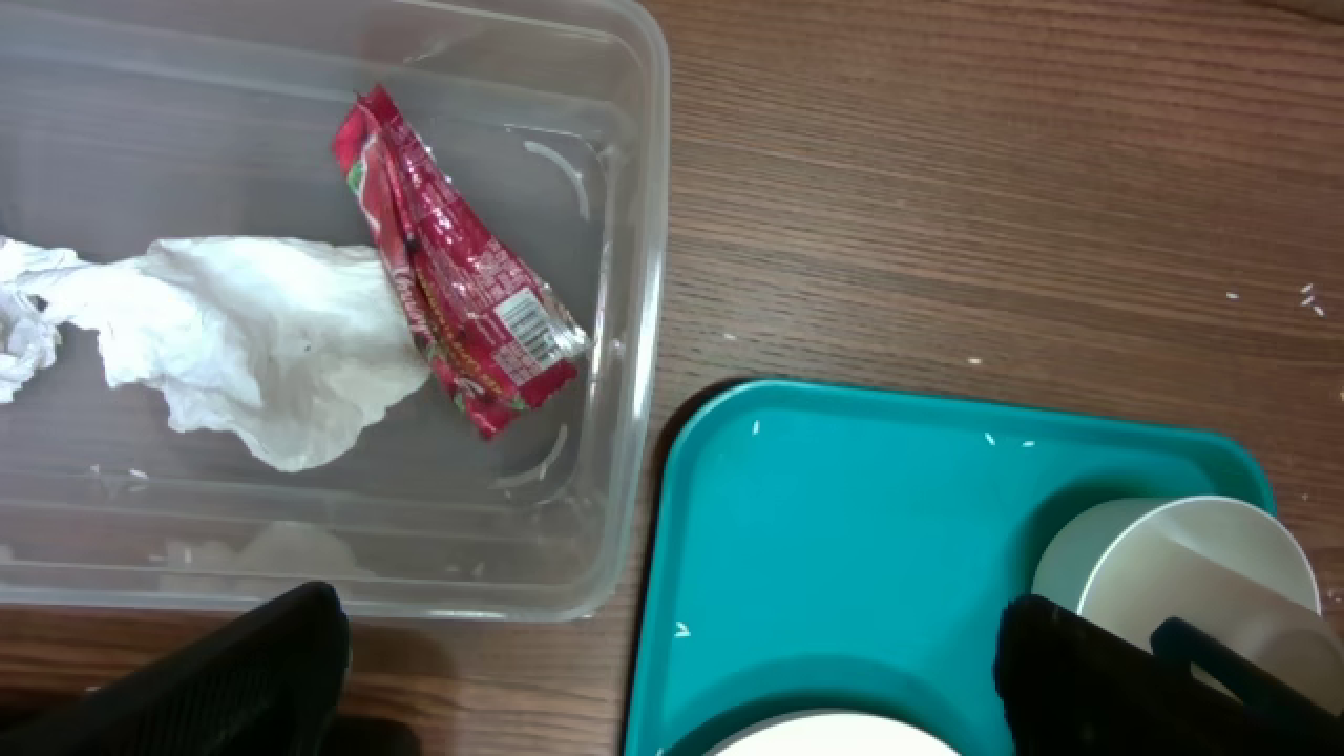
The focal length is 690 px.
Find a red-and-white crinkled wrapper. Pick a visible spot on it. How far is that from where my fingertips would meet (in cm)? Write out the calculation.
Where the fingertips would meet: pixel (667, 621), depth ≈ 9.5 cm
Red-and-white crinkled wrapper: pixel (500, 339), depth ≈ 27.9 cm
Forward = object depth - fingertip depth = 27.9 - 9.5 = 18.4 cm
Right of the fingertips ≈ -7.0 cm
Down from the fingertips ≈ -5.0 cm
Distance = sqrt(forward^2 + right^2 + down^2) = sqrt(18.4^2 + (-7.0)^2 + (-5.0)^2) = 20.3 cm
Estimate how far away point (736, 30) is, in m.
0.303
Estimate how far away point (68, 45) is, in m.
0.265
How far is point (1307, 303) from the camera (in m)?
0.347
